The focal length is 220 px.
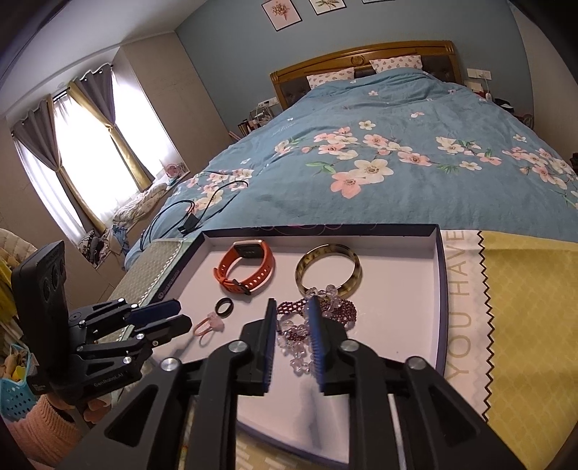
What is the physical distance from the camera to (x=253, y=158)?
3.170 feet

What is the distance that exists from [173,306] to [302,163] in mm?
444

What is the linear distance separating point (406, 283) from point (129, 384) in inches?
8.97

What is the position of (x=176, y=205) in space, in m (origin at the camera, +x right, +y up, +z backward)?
(-0.479, 0.188, -0.834)

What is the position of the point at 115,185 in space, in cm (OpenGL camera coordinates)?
(-190.6, 70.8, -179.0)

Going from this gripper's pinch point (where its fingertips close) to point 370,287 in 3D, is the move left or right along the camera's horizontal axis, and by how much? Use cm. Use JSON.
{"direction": "right", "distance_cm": 6.7}

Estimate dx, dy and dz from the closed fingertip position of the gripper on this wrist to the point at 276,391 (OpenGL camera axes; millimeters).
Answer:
(-12, -71, -15)

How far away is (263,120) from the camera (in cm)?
216.5

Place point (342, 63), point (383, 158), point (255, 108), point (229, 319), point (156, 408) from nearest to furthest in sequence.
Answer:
1. point (156, 408)
2. point (229, 319)
3. point (383, 158)
4. point (342, 63)
5. point (255, 108)

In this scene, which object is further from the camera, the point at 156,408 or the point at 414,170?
the point at 414,170

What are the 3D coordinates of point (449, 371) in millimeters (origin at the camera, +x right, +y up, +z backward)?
(109, -83, -105)

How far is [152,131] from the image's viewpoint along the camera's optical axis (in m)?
1.904

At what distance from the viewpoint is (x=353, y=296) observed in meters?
0.181

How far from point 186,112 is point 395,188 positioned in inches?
103.62

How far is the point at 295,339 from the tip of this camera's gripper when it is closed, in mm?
54

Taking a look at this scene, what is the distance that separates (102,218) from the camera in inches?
66.81

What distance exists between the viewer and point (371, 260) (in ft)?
0.652

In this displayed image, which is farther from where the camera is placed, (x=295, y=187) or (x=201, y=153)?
(x=201, y=153)

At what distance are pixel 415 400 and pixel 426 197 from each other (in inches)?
14.47

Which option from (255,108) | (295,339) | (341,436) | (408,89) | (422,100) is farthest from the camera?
(255,108)

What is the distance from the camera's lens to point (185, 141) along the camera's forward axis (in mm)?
2103

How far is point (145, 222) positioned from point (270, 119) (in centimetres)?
171.3

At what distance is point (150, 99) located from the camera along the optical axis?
1596 mm

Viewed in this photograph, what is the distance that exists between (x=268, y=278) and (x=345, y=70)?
201.1 centimetres

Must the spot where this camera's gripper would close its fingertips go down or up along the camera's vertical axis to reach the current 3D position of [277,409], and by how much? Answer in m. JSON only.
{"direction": "down", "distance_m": 0.081}

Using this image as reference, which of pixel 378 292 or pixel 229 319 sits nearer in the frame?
pixel 378 292

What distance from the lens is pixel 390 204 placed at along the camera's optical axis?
350 mm
